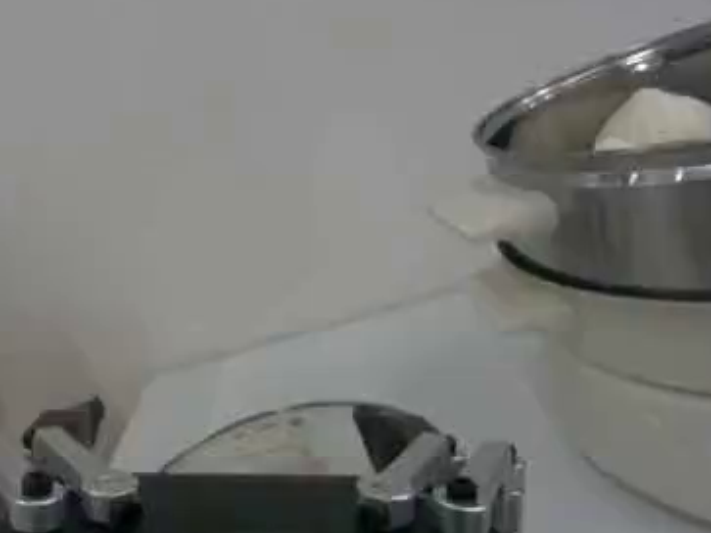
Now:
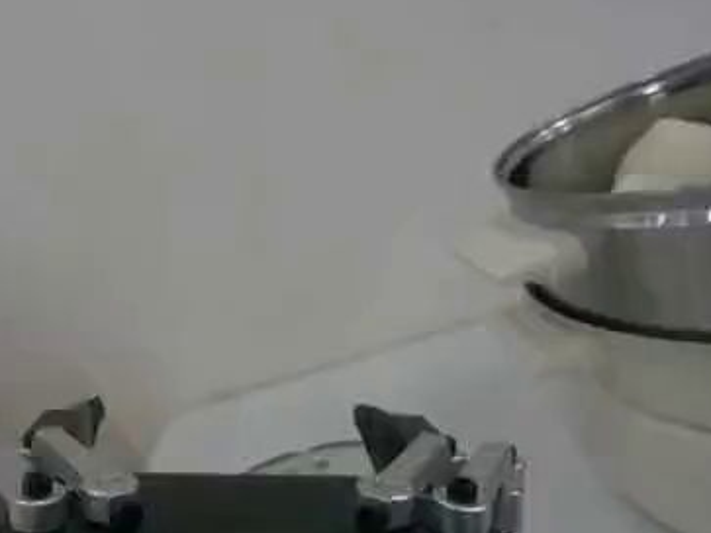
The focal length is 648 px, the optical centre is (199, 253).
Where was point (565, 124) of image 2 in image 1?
[546, 92]
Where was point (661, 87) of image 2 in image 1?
[642, 58]
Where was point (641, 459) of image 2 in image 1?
[602, 417]
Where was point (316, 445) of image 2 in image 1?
[293, 405]
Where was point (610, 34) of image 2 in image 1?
[600, 6]
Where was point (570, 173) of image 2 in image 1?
[551, 141]
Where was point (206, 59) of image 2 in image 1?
[197, 19]
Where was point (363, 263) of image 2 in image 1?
[347, 230]
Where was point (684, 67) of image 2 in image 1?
[667, 39]
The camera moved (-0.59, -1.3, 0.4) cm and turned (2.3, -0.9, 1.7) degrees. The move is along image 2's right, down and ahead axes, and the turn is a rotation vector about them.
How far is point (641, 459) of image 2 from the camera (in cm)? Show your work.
In image 1: (602, 417)
Lens distortion: small
Corrected for the turn = (602, 417) rotated by (-2.3, 0.9, -1.7) degrees = (626, 434)
Disparity in y = 434 − 459 = -25 px
Pixels from centre = 434 − 253 = 181 px
Depth = (focal length × move down − pixels from centre × move ahead) ÷ disparity = (648 × (-1.3) − 181 × 0.4) ÷ (-25) = (-842.4 − 72.4) ÷ (-25) = -914.8 ÷ (-25) = 36.6 cm
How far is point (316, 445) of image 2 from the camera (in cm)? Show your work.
In image 1: (293, 405)
Lens distortion: small
Corrected for the turn = (293, 405) rotated by (-2.3, 0.9, -1.7) degrees = (309, 430)
Disparity in y = 430 − 445 = -15 px
Pixels from centre = 430 − 253 = 177 px
Depth = (focal length × move down − pixels from centre × move ahead) ÷ disparity = (648 × (-1.3) − 177 × 0.4) ÷ (-15) = (-842.4 − 70.8) ÷ (-15) = -913.2 ÷ (-15) = 60.9 cm
